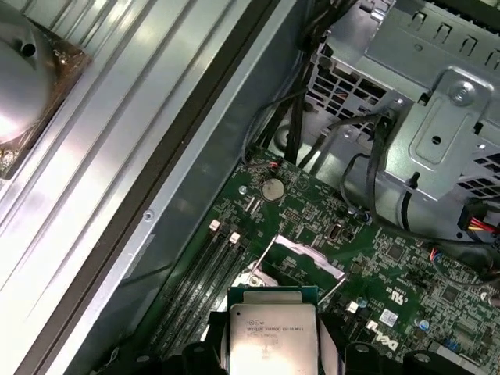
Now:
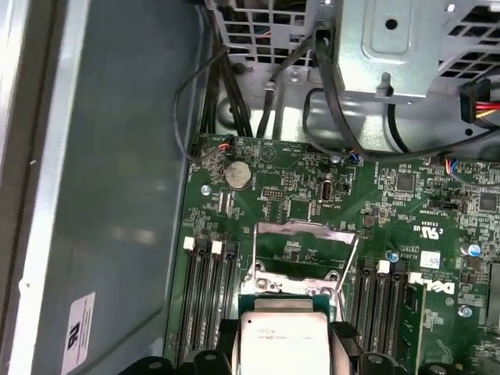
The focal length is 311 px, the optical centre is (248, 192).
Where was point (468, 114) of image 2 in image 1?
[463, 223]
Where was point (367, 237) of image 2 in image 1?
[349, 280]
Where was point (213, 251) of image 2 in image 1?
[230, 239]
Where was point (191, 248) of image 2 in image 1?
[214, 229]
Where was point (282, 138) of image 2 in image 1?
[317, 176]
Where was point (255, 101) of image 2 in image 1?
[309, 138]
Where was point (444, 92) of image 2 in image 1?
[455, 197]
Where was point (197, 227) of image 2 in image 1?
[223, 215]
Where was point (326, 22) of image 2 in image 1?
[391, 112]
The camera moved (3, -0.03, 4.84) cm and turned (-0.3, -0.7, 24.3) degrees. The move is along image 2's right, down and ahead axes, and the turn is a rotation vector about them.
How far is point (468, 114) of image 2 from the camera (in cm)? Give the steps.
Same point in image 1: (463, 223)
Lens distortion: small
With the camera's turn undone = (463, 223) rotated by (0.3, 0.7, -24.3) degrees = (462, 129)
Disparity in y = 129 − 114 = 15 px
Pixels from centre = 129 − 192 = -63 px
Depth = (focal length × move down − pixels from centre × move ahead) ÷ disparity = (311 × (-0.03) − (-63) × 4.84) ÷ 15 = (-9.33 − (-304.92)) ÷ 15 = 295.59 ÷ 15 = 19.7 cm
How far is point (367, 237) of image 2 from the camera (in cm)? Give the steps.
Same point in image 1: (349, 280)
Lens distortion: small
With the camera's turn undone = (349, 280) rotated by (0.3, 0.7, -24.3) degrees = (380, 228)
Disparity in x = 380 − 367 = 13 px
Pixels from centre = 380 − 248 = 132 px
Depth = (focal length × move right − pixels from centre × move ahead) ÷ disparity = (311 × 3 − 132 × 4.84) ÷ 13 = (933 − 638.88) ÷ 13 = 294.12 ÷ 13 = 22.6 cm
